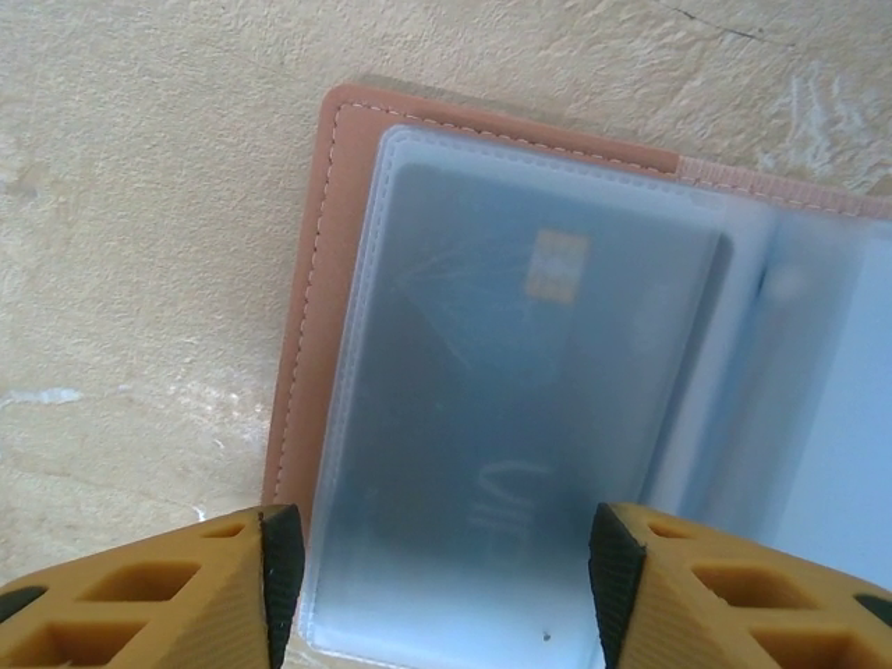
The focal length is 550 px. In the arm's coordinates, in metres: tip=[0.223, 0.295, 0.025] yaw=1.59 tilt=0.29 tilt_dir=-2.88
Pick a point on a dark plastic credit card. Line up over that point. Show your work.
Dark plastic credit card: pixel (516, 378)
Spot straight below the gripper: (451, 496)
Error right in the picture ≈ 0.011 m
Error up in the picture ≈ 0.025 m
Picture right, in the arm's axes = (cos(yaw), sin(yaw)) = (cos(1.59), sin(1.59)) = (-0.019, 1.000)
Picture up, in the arm's axes = (-sin(yaw), cos(yaw)) = (-1.000, -0.019)
Move = error right × picture right + error up × picture up = 0.011 × (-0.019, 1.000) + 0.025 × (-1.000, -0.019) = (-0.025, 0.011) m
Goal = tip + move = (0.223, 0.295) + (-0.025, 0.011) = (0.198, 0.306) m
Length of the move = √((-0.025)² + 0.011²) = 0.027 m
Lined up to begin with (within 0.02 m)? 0.027 ≥ 0.02, so no
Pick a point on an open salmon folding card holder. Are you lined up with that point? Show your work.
Open salmon folding card holder: pixel (296, 350)
Spot straight below the gripper: (451, 496)
Error right in the picture ≈ -0.029 m
Error up in the picture ≈ 0.029 m
Picture right, in the arm's axes = (cos(yaw), sin(yaw)) = (cos(1.59), sin(1.59)) = (-0.019, 1.000)
Picture up, in the arm's axes = (-sin(yaw), cos(yaw)) = (-1.000, -0.019)
Move = error right × picture right + error up × picture up = -0.029 × (-0.019, 1.000) + 0.029 × (-1.000, -0.019) = (-0.028, -0.030) m
Goal = tip + move = (0.223, 0.295) + (-0.028, -0.030) = (0.195, 0.265) m
Length of the move = √((-0.028)² + (-0.030)²) = 0.041 m
Lined up (within 0.02 m)? 0.041 ≥ 0.02, so no
